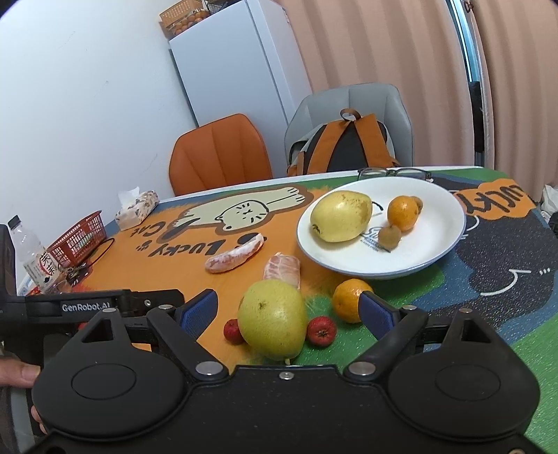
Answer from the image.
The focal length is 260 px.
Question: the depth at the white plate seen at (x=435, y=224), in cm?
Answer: 28.5 cm

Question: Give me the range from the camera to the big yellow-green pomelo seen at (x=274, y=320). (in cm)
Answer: 19.4 cm

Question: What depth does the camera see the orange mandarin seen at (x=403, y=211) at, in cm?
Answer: 28.6 cm

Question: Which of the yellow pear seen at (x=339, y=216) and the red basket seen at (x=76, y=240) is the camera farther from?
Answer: The red basket

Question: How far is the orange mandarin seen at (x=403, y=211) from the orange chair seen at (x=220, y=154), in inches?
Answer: 41.1 in

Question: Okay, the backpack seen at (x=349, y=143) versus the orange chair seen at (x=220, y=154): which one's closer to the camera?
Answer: The backpack

